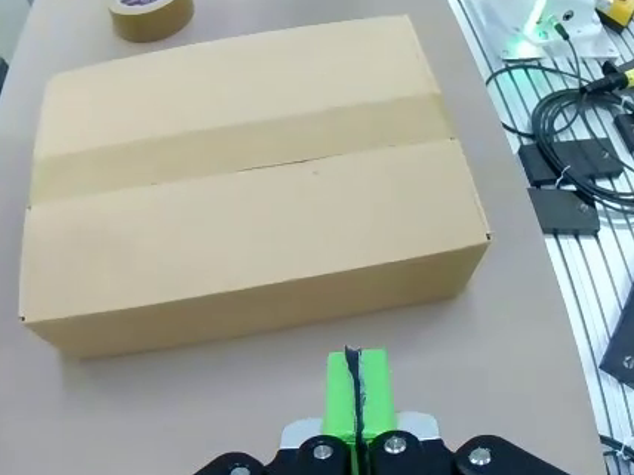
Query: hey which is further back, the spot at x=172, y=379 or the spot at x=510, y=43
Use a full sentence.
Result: Between the spot at x=172, y=379 and the spot at x=510, y=43, the greater distance from the camera belongs to the spot at x=510, y=43.
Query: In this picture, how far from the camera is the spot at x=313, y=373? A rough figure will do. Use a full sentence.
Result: The scene depth at the spot at x=313, y=373 is 434 mm.
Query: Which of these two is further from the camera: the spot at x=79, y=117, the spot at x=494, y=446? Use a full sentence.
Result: Checking the spot at x=79, y=117 against the spot at x=494, y=446, the farther from the camera turns out to be the spot at x=79, y=117.
